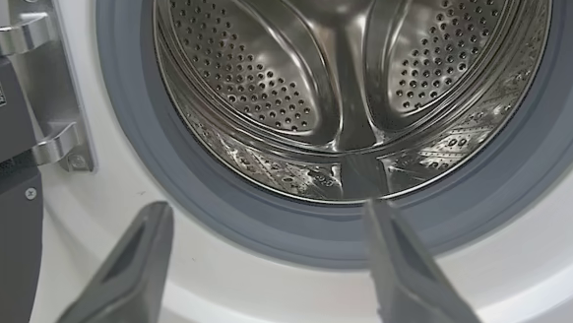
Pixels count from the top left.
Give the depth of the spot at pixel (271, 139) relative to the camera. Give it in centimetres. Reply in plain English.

In camera coordinates, the spot at pixel (271, 139) has a depth of 77.3 centimetres.

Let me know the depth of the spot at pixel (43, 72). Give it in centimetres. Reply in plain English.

The spot at pixel (43, 72) lies at roughly 32.9 centimetres from the camera.

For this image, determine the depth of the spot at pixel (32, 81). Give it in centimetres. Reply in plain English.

The z-distance from the camera to the spot at pixel (32, 81) is 33.2 centimetres.

